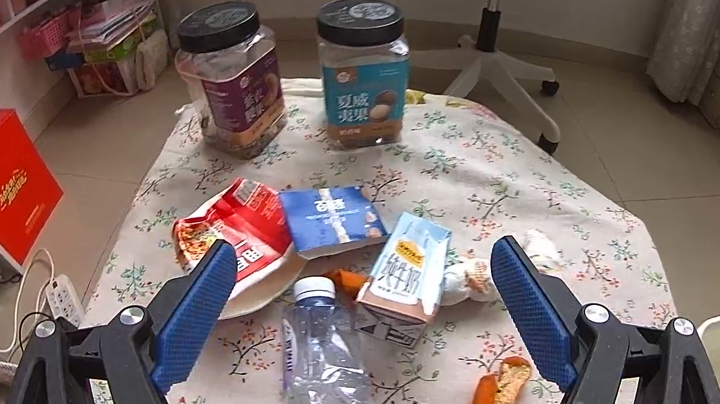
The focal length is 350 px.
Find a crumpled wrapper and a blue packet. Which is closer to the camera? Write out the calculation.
Crumpled wrapper: at (464, 279), depth ≈ 26.0 cm
Blue packet: at (331, 219), depth ≈ 29.2 cm
Depths: 26.0 < 29.2
Answer: crumpled wrapper
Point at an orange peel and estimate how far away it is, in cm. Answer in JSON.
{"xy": [501, 403], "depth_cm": 19.3}
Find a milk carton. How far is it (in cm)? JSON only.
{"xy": [407, 272], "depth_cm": 25.6}
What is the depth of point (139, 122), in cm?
90.7
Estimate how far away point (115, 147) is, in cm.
82.1
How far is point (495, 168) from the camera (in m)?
0.397
